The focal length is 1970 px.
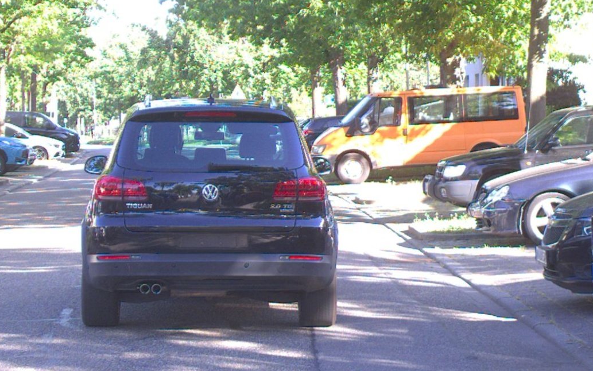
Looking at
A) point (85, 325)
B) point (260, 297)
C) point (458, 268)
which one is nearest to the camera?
point (260, 297)

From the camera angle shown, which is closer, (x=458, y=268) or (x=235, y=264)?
(x=235, y=264)

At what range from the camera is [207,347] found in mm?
13119

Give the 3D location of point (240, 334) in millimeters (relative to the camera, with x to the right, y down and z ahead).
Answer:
(-394, 1039, 13852)

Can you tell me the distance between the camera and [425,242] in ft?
80.1

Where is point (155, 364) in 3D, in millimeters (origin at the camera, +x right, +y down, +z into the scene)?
(-874, 1101, 12179)

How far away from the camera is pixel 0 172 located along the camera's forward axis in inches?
1886

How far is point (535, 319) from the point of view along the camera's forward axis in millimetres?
15250

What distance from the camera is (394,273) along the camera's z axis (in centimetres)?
1908

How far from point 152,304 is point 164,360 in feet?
4.43

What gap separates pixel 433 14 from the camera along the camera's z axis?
46061 millimetres

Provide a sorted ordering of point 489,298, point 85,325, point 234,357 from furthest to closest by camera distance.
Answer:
point 489,298 → point 85,325 → point 234,357

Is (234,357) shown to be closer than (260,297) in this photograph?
Yes

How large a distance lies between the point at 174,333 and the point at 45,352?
1.31m

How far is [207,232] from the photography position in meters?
13.0

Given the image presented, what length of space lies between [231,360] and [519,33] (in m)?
33.2

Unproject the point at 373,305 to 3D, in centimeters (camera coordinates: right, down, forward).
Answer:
(63, 97, 1605)

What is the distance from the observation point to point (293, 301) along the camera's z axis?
13.7 metres

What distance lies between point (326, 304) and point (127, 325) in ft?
4.56

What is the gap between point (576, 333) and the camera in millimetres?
14011

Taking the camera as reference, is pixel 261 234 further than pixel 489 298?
No

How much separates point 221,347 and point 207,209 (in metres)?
0.92

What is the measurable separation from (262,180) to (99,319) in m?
1.53
